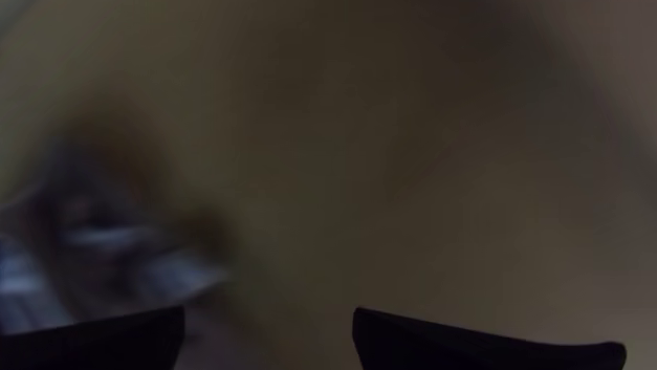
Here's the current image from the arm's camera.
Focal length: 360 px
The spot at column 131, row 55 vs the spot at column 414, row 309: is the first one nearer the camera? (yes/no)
No
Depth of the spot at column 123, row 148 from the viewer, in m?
The spot at column 123, row 148 sits about 0.179 metres away.
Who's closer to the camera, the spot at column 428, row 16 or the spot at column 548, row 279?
The spot at column 548, row 279 is nearer the lens.
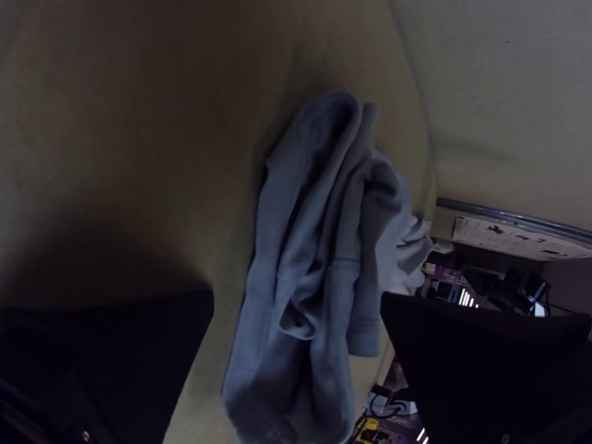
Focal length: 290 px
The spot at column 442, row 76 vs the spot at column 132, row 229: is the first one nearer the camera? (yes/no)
No
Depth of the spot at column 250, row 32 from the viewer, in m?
The spot at column 250, row 32 sits about 0.093 metres away.
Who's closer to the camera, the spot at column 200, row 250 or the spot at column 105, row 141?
The spot at column 105, row 141 is nearer the lens.
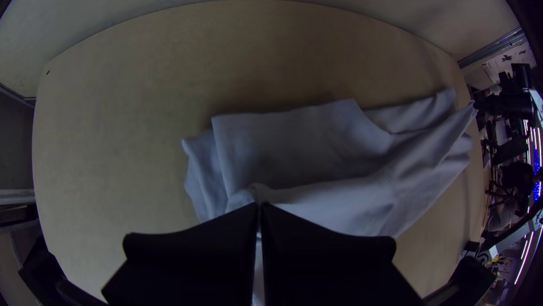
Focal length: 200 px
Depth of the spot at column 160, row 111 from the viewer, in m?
The spot at column 160, row 111 sits about 0.182 metres away.
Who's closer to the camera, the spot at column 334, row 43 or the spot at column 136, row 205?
The spot at column 136, row 205 is nearer the lens.
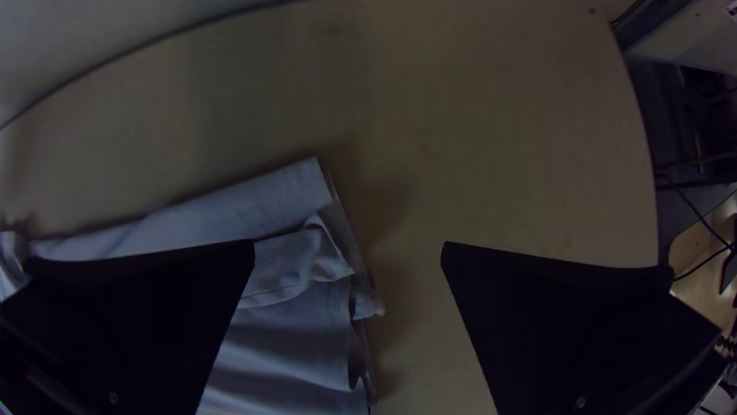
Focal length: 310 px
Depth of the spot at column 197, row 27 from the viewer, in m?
The spot at column 197, row 27 sits about 0.224 metres away.
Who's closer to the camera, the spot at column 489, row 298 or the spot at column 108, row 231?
The spot at column 489, row 298 is nearer the lens.
